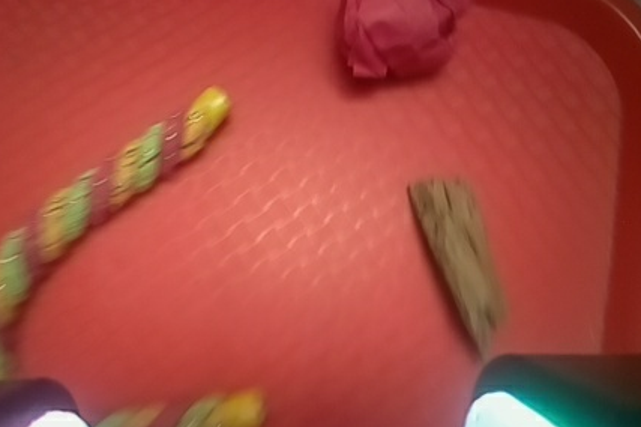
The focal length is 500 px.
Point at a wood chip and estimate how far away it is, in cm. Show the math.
Location: (460, 257)
Opposite edges: (433, 177), (494, 332)
Size in the image = √((494 - 433)² + (332 - 177)²) = 167 px
Real size ≈ 6.1 cm
Distance = focal length × real size / size in the image = 500 × 6.1 / 167 = 18.3 cm
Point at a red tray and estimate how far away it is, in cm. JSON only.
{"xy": [29, 5], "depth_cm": 20.3}
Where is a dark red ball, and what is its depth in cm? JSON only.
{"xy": [406, 8], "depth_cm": 16.7}
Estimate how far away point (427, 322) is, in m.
0.185
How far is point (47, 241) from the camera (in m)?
0.175
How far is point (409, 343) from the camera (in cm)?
18.4
